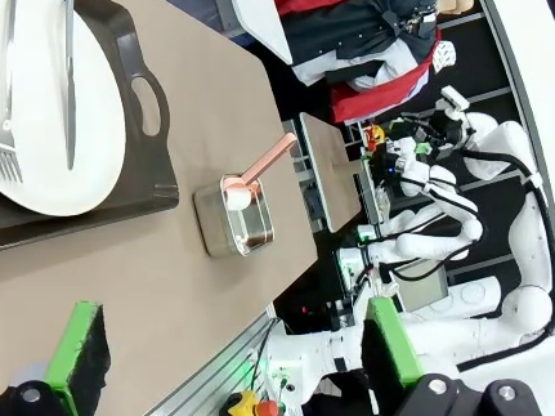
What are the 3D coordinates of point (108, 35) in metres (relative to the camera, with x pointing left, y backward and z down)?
(0.222, -0.566, -0.230)

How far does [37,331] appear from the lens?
35.7cm

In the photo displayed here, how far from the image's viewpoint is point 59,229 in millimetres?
397

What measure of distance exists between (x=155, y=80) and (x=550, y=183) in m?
4.484

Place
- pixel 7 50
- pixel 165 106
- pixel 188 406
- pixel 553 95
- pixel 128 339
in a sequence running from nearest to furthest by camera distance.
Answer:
pixel 7 50 → pixel 128 339 → pixel 165 106 → pixel 188 406 → pixel 553 95

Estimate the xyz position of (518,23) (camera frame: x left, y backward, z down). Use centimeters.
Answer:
(-243.5, -398.1, -176.5)

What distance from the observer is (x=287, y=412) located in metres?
1.162

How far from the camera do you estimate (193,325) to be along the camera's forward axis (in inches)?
23.85

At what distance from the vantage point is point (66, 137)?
439mm

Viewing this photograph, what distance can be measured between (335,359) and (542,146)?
3.949 m

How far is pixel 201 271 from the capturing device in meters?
0.663

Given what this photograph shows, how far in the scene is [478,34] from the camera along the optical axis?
4378mm

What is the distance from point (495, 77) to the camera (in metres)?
4.396

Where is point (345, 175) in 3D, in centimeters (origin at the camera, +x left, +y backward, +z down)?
(-42.9, -291.0, -19.8)

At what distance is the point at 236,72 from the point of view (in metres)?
1.049

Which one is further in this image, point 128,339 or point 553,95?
point 553,95

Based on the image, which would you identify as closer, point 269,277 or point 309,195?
point 269,277

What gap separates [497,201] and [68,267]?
16.157 feet

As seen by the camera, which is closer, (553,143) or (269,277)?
(269,277)

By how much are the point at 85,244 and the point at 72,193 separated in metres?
0.057

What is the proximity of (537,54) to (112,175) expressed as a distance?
4.677 m

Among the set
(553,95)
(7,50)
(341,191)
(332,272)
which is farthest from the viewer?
(553,95)

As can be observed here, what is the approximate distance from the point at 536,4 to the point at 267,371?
451.9 cm
